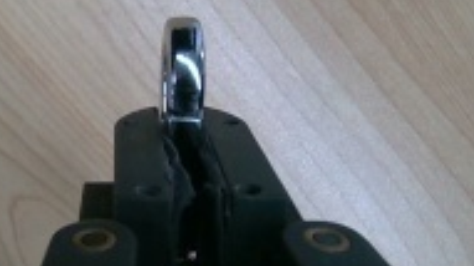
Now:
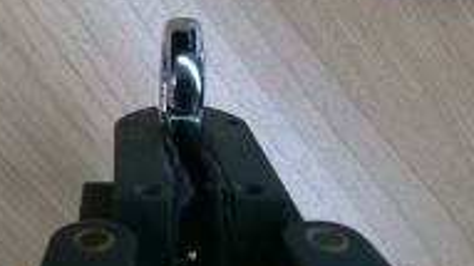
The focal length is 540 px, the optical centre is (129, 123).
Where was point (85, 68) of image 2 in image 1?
[152, 33]
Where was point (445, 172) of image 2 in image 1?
out of view
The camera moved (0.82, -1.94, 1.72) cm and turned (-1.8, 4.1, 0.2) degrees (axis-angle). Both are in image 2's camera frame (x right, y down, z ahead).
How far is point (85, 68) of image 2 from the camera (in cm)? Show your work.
Same point in image 1: (152, 33)
Lens distortion: small
Without the rotation = (152, 33) rotated by (1.8, -4.1, -0.2) degrees = (113, 15)
Parallax in y = 15 - 68 = -53 px
Pixels from centre = 15 - 123 = -108 px
Depth = (focal length · move down - pixels from centre · move ahead) / parallax = (540 · (-1.94) - (-108) · 1.72) / (-53) = (-1047.6 - (-185.76)) / (-53) = -861.84 / (-53) = 16.3 cm
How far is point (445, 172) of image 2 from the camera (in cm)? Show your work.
Same point in image 1: out of view, so can't triangulate
Depth ≈ 18.2 cm
